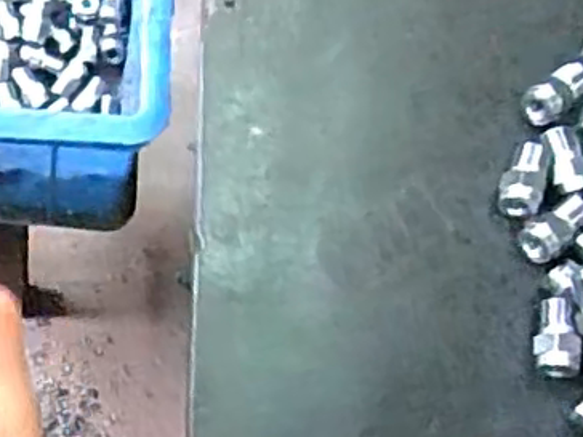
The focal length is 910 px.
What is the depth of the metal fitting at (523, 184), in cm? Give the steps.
Endpoints: (539, 138), (514, 220)
Actual size ≈ 3.5 cm
Size in the image = sqrt((539 - 514)^2 + (220 - 138)^2) = 86 px
Depth = focal length * actual size / size in the image = 910 * 3.5 / 86 = 37.0 cm
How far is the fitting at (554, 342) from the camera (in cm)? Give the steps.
Endpoints: (557, 296), (557, 379)
Actual size ≈ 3.2 cm
Size in the image = 379 - 296 = 83 px
Depth = focal length * actual size / size in the image = 910 * 3.2 / 83 = 35.1 cm
